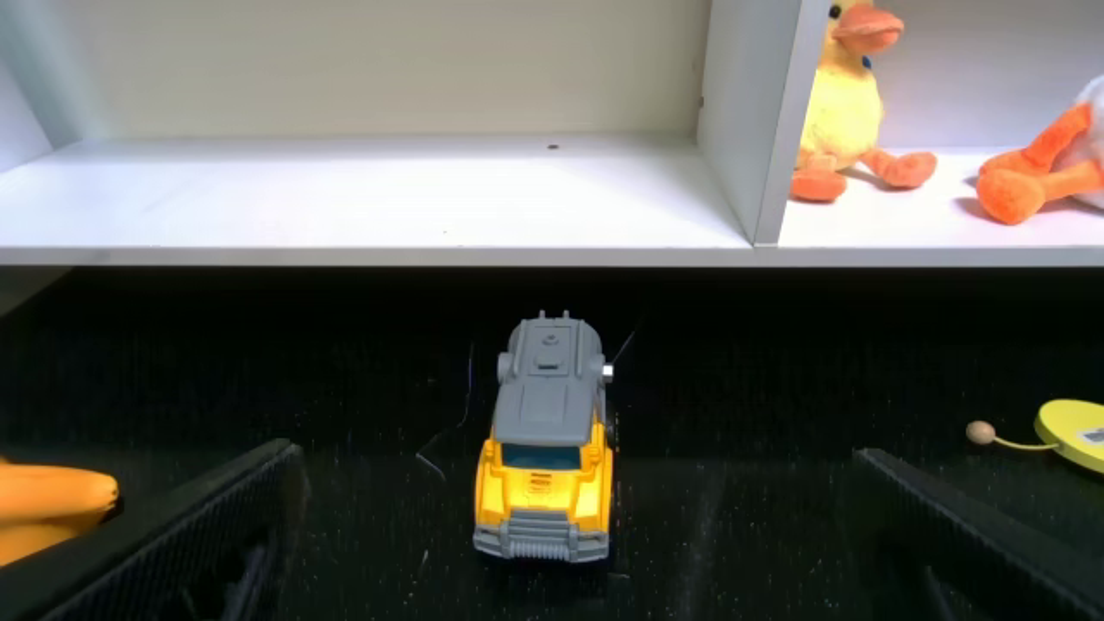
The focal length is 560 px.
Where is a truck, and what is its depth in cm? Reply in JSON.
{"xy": [545, 456], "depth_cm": 22.8}
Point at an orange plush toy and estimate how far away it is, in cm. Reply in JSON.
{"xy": [1053, 171], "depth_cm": 31.2}
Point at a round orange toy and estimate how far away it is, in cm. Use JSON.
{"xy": [59, 501], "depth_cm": 21.1}
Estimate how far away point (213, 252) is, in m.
0.31
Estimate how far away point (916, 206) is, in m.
0.33
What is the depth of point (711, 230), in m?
0.31
